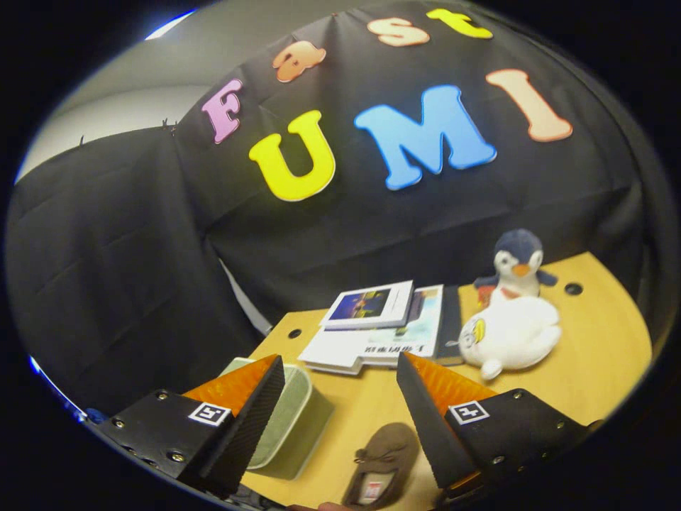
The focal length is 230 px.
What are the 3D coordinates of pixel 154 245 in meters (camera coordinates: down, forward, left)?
(-0.068, 0.843, 0.876)

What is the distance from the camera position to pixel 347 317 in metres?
0.545

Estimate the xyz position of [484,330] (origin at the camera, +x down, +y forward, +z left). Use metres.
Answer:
(0.142, 0.318, -0.243)

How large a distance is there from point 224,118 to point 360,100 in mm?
669

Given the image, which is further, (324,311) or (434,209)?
(324,311)

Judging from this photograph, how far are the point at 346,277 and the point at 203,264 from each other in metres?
0.754

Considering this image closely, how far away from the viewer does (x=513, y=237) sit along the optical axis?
33.5 centimetres

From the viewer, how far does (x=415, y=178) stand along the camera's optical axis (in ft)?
2.027

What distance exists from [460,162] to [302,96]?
593mm

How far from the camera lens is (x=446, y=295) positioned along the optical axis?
540 mm

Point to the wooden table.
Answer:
[599,355]

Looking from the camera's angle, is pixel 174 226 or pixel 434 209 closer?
pixel 434 209

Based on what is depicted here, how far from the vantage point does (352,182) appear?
0.702 m

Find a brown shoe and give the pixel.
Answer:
(382, 465)

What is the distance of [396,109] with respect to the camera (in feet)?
1.794

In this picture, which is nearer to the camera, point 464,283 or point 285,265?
point 464,283

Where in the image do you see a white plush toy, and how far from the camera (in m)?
[510,338], 0.274 m

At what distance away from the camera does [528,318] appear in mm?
268

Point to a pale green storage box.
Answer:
(296,426)

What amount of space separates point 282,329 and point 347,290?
0.295 metres

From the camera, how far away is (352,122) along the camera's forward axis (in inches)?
24.32

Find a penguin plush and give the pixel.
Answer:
(517,267)
